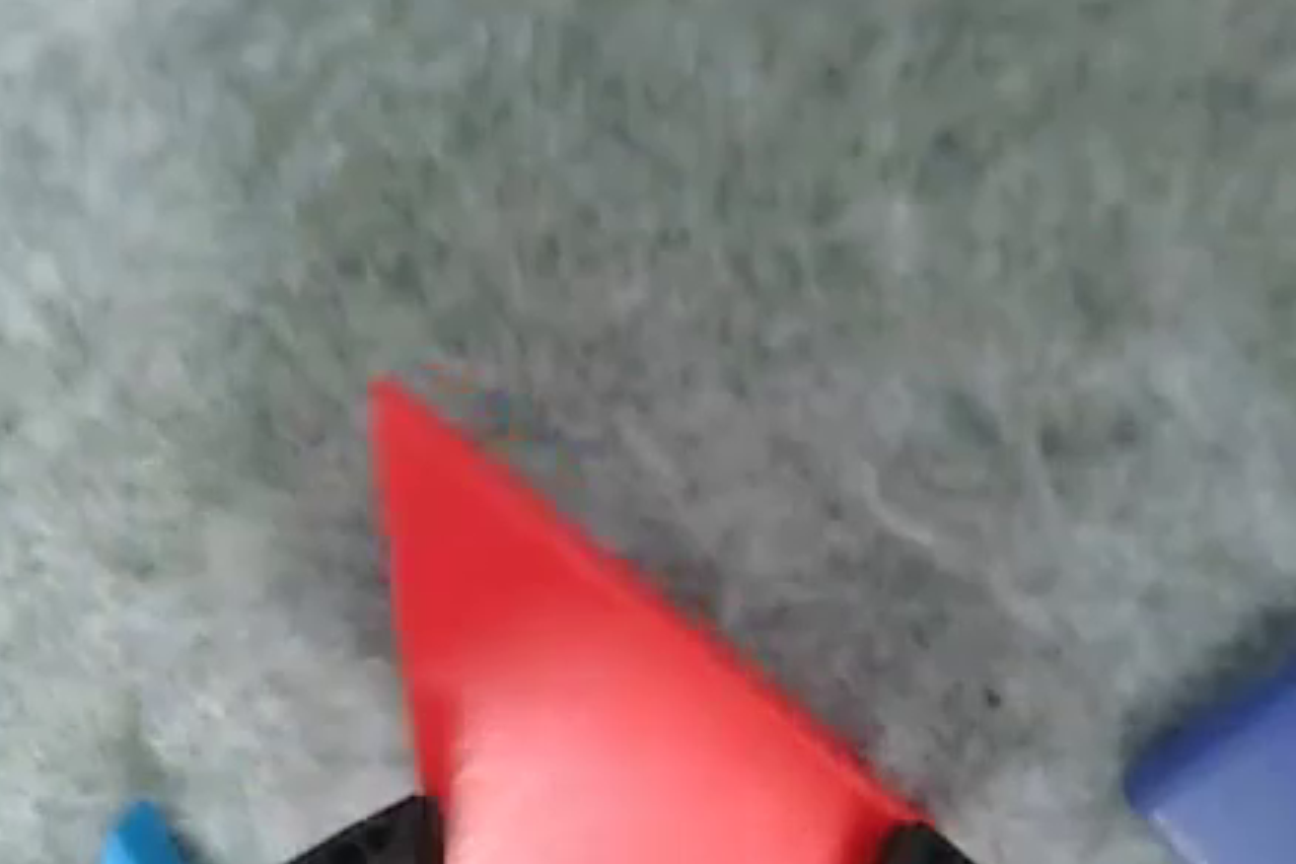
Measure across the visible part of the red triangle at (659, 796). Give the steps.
Physical size ~ 3.8 cm
Endpoints: (448, 824), (865, 770)
Size in pixels = sqrt((865 - 448)**2 + (824 - 770)**2) = 420 px
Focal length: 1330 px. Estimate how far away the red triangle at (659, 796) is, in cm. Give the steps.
Distance = focal length * physical size / size in pixels = 1330 * 3.8 / 420 = 12.0 cm
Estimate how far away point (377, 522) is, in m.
0.127
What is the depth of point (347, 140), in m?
0.117
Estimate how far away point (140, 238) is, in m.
0.123
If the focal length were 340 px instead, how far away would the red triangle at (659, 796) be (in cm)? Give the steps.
Distance = focal length * physical size / size in pixels = 340 * 3.8 / 420 = 3.1 cm
